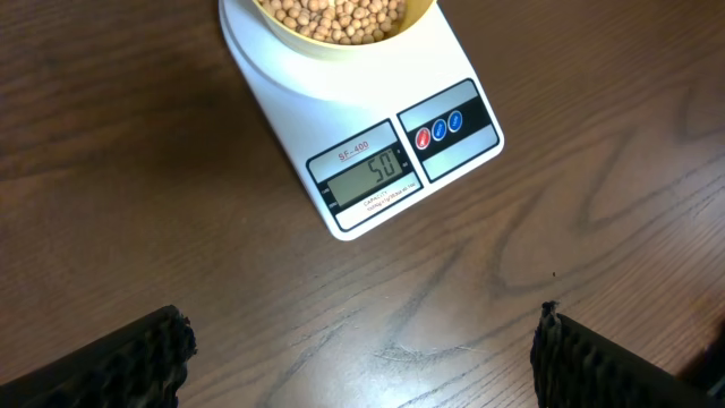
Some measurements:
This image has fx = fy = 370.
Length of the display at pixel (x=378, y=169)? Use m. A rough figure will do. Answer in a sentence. I make the display at pixel (x=378, y=169) about 0.05 m.
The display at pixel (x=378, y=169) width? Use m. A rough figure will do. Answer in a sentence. My estimate is 0.02 m.
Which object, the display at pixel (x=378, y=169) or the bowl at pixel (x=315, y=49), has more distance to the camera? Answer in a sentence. I'd go with the display.
